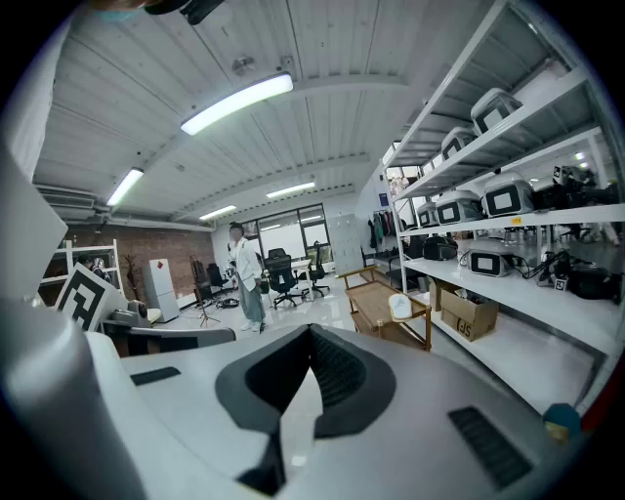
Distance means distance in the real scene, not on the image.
- So how far is pixel (401, 191) from pixel (225, 296)?
- 507 centimetres
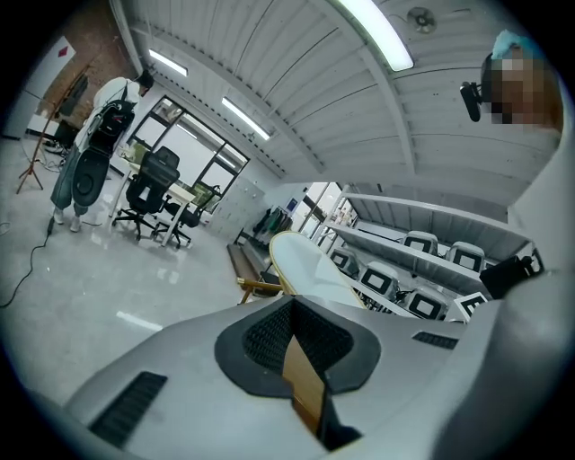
- So how far is pixel (404, 184) from pixel (281, 104)?
- 235 centimetres
